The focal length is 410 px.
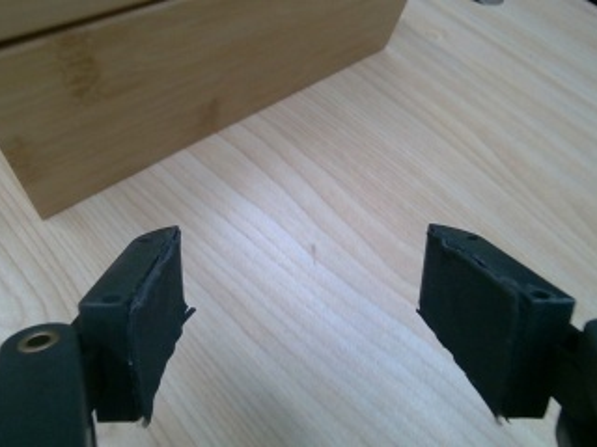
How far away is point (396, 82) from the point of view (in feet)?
0.836

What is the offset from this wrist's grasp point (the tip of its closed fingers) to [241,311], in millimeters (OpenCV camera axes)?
(-23, 28, 44)

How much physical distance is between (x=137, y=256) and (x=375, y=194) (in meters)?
0.145

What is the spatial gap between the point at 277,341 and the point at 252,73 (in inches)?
4.73

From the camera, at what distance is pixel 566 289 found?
0.201 m

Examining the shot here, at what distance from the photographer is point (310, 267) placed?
17.5cm

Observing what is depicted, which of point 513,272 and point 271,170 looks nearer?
point 513,272

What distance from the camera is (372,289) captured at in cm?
17.6

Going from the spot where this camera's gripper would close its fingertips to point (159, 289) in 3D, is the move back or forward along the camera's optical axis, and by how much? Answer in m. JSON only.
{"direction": "back", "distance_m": 0.037}

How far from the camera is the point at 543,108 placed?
275 mm

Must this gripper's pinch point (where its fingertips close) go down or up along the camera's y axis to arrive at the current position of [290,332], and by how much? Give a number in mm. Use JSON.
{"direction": "down", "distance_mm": 36}

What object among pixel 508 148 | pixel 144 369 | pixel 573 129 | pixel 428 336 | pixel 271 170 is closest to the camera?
pixel 144 369

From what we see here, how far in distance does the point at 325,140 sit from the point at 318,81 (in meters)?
0.045

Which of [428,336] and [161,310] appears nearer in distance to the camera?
[161,310]

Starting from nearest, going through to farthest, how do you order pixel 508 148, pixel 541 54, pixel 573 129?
pixel 508 148, pixel 573 129, pixel 541 54

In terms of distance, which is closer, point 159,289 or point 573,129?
point 159,289

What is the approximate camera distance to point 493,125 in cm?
25.4

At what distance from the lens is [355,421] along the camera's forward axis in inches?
5.78

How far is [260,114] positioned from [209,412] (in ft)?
0.477

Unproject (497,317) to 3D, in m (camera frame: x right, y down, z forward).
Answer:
(0.035, 0.017, 0.075)

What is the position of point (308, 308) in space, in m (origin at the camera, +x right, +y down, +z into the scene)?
(0.004, 0.034, 0.165)

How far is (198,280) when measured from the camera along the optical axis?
0.523 feet

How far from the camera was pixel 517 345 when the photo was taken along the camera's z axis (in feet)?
0.233

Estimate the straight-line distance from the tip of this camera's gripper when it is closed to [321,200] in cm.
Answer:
8.4

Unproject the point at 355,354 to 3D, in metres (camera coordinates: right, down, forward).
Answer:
(0.022, 0.051, 0.160)

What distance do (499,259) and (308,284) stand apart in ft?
0.315

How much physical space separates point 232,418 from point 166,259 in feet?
0.268
